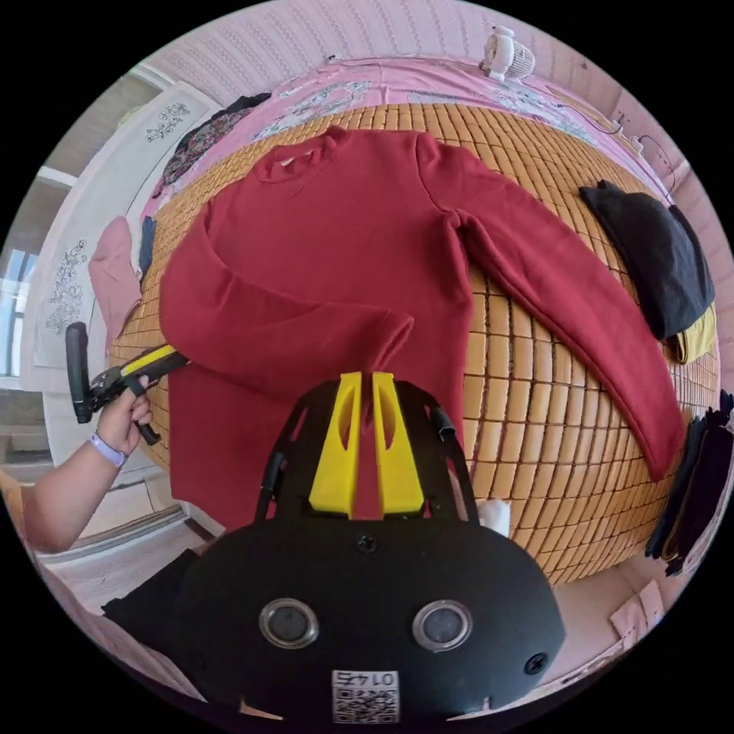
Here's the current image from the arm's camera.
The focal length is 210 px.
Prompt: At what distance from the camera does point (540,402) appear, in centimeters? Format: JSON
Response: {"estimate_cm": 16.9}

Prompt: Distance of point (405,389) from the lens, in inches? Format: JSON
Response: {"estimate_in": 4.0}

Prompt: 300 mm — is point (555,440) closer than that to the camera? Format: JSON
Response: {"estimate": true}

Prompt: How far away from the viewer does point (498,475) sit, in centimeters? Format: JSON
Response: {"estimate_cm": 17.1}

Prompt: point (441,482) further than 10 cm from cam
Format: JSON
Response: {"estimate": false}

